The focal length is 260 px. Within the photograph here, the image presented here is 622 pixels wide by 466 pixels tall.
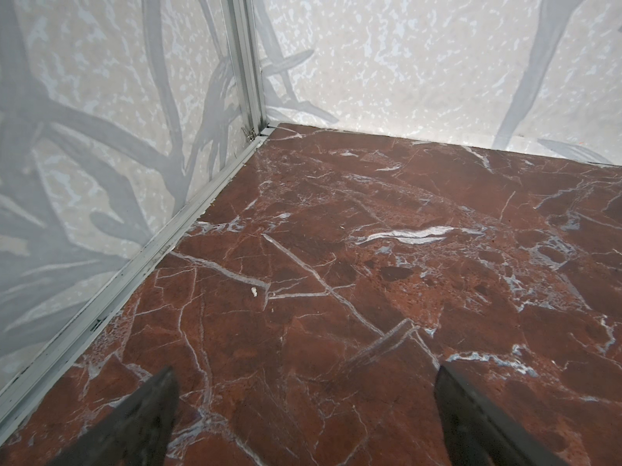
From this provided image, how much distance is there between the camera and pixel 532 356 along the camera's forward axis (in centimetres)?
18.1

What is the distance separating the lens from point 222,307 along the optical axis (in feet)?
0.684

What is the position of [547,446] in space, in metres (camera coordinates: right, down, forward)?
(0.131, 0.111, 0.148)

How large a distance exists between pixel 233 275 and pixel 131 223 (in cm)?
16.2

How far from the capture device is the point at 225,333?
0.195 metres

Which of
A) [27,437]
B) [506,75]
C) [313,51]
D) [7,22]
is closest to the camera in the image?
[27,437]

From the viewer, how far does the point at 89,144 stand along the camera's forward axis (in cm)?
24.2

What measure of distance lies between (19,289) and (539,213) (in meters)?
0.487

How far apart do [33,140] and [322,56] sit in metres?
0.351

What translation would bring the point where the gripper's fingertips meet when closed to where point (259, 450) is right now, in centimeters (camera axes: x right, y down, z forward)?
(-2.7, 6.5, 5.4)

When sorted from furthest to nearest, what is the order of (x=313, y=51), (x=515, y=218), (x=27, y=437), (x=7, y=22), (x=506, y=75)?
(x=313, y=51)
(x=506, y=75)
(x=515, y=218)
(x=7, y=22)
(x=27, y=437)

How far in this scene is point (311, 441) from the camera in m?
0.150

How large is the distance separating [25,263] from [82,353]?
9.8 centimetres

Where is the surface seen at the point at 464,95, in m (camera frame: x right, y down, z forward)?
(0.212, -0.178, 0.366)

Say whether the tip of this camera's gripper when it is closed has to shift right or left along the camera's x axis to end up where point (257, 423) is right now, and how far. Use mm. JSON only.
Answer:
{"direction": "left", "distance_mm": 29}

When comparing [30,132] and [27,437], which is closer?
[27,437]

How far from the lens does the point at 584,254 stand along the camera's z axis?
0.780 ft

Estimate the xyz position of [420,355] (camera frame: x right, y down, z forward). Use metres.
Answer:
(0.075, 0.079, 0.182)

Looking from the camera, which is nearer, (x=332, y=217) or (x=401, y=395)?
(x=401, y=395)

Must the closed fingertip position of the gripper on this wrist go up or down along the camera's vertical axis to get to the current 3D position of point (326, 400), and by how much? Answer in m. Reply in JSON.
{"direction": "down", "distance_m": 0.048}

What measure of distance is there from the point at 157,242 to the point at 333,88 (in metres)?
0.333

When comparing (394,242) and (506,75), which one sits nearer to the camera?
(394,242)

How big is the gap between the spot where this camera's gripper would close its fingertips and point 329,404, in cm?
8.5

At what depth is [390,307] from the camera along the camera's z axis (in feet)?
0.677

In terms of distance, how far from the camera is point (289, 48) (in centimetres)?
39.6

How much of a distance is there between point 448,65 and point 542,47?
0.321 ft

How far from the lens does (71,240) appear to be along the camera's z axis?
0.798ft
